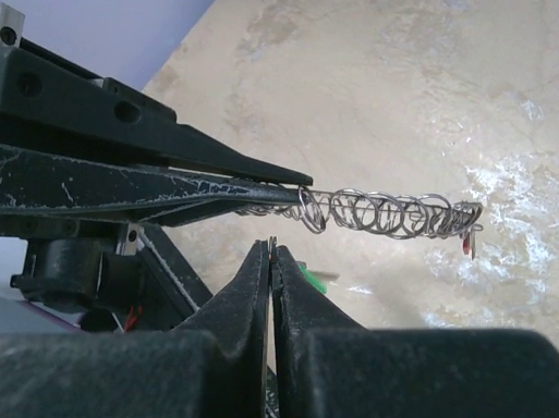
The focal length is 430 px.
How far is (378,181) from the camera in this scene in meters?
0.437

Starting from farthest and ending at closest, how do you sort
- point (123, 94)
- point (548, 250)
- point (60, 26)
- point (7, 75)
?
point (60, 26), point (548, 250), point (123, 94), point (7, 75)

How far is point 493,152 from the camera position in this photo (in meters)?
0.393

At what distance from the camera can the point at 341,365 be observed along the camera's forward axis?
3.2 centimetres

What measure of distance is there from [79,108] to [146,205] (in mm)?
41

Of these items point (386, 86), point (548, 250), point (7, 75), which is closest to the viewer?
point (7, 75)

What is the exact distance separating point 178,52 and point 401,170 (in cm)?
42.3

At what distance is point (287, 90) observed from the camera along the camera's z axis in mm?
535

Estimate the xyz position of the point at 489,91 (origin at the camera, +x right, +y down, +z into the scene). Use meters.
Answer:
(0.204, -0.113, 0.414)

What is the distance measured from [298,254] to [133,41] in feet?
1.417

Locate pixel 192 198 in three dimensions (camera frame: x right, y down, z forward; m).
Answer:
(-0.034, -0.004, 0.166)

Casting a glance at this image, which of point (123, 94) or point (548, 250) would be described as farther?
point (548, 250)

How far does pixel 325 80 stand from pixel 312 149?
0.303ft

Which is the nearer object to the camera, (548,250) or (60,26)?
(548,250)

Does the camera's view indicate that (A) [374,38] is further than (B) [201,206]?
Yes

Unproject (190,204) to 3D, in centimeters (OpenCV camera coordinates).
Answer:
(-3.8, -0.2, 18.2)

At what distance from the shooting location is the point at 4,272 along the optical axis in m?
0.391

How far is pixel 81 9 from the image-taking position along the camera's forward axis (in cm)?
57.7

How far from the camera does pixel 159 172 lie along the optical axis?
16.1cm

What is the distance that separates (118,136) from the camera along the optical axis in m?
0.152

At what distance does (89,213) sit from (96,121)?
37 millimetres

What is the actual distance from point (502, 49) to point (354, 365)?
0.476 metres

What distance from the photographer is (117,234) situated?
20.6cm
